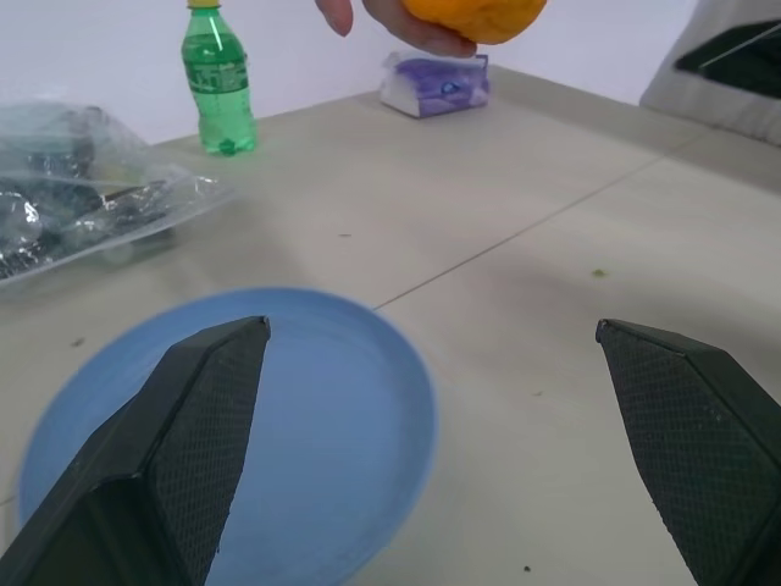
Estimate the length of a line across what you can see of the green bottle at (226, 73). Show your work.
True span ≈ 6.2 cm
Opposite edges: (188, 82), (247, 69)
Span in the image = √((247 - 188)² + (82 - 69)²) = 60 px
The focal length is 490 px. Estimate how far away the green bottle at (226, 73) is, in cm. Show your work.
Distance = focal length × true span / span in the image = 490 × 6.2 / 60 = 50.6 cm
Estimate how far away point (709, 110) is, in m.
0.654
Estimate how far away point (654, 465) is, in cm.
8.3
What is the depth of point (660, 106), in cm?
70.9
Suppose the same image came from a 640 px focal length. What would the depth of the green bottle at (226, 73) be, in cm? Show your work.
Distance = focal length × true span / span in the image = 640 × 6.2 / 60 = 66.1 cm
